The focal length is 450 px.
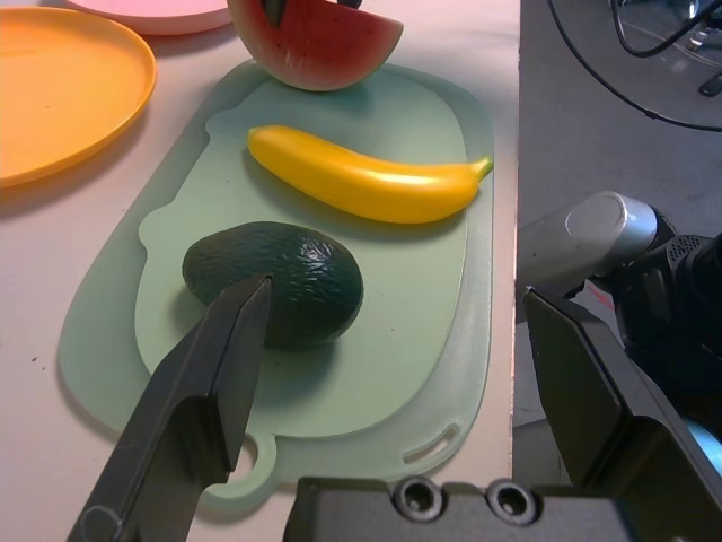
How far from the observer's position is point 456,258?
270 mm

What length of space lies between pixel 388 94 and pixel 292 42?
0.089 metres

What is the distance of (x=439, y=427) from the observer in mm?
211

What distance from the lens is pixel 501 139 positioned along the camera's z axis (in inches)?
13.46

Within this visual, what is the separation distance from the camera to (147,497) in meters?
0.066

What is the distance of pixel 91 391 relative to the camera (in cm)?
21.7

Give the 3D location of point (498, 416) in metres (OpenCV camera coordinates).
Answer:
(0.066, 0.069, 0.214)

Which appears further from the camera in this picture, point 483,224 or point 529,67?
point 529,67

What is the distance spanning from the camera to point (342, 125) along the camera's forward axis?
13.32 inches

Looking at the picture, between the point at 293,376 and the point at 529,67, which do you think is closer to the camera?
the point at 293,376

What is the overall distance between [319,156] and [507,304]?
14.4cm

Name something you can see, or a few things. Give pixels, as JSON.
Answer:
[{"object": "avocado", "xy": [276, 282]}]

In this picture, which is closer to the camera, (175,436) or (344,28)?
(175,436)

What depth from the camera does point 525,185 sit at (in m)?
1.422

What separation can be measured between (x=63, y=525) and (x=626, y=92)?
209.7 centimetres

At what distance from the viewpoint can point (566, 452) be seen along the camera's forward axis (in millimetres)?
97

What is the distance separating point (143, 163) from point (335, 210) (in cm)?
13.9

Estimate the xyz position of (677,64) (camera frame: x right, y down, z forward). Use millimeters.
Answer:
(1318, -862, 1844)
